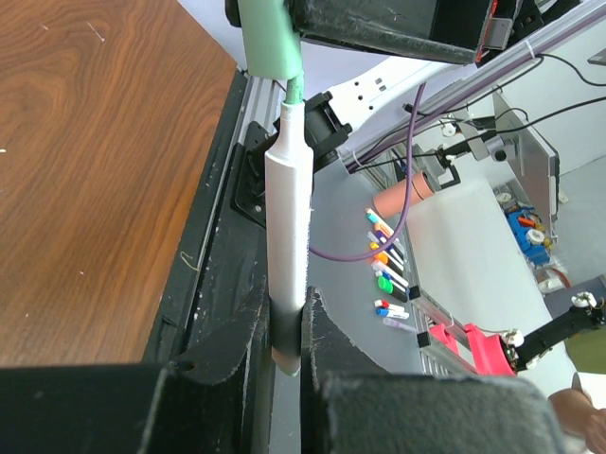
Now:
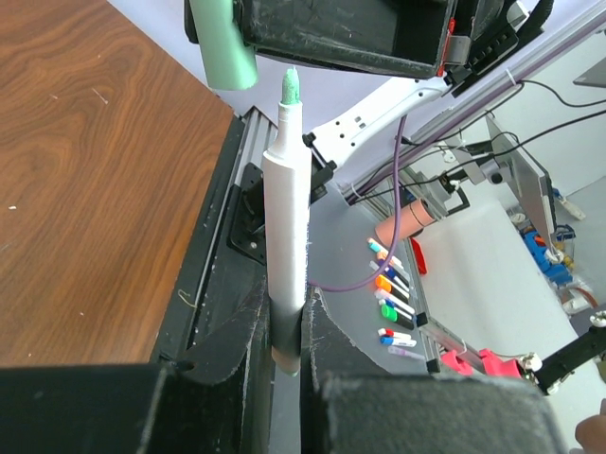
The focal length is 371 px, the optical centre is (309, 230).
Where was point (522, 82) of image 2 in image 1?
[541, 56]
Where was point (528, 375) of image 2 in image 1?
[509, 350]
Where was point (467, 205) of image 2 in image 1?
[457, 182]
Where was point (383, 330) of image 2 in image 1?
[380, 302]
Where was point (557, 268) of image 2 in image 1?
[536, 248]
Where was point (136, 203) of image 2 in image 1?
[137, 156]
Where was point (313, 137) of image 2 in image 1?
[330, 96]
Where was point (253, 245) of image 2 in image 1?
[257, 208]
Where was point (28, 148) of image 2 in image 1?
[17, 84]
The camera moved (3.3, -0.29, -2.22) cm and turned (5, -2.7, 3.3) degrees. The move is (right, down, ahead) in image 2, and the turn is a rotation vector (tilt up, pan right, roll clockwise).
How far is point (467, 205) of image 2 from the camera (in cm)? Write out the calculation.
Match in image 1: (457, 182)
Lens distortion: small
Corrected for the turn = (457, 182) rotated by (-5, 2.7, -3.3) degrees = (474, 205)
Disparity in x = 474 - 467 = 7 px, too small to triangulate
Estimated depth ~ 202.3 cm
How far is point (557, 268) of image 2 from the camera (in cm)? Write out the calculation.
Match in image 1: (536, 248)
Lens distortion: small
Corrected for the turn = (536, 248) rotated by (-5, 2.7, -3.3) degrees = (564, 268)
Disparity in x = 564 - 557 = 7 px, too small to triangulate
Estimated depth ~ 239.6 cm
